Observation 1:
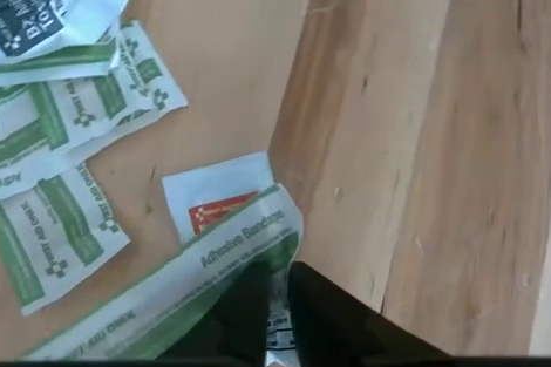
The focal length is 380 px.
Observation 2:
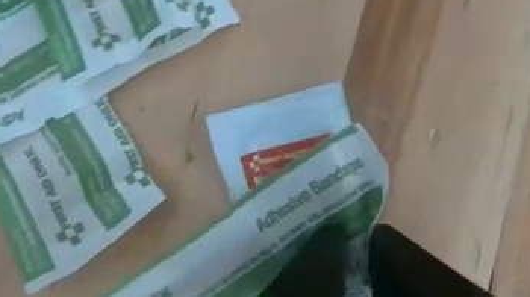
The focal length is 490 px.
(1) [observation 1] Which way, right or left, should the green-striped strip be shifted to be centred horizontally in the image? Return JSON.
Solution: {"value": "right"}
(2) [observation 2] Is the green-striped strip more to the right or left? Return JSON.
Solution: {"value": "left"}
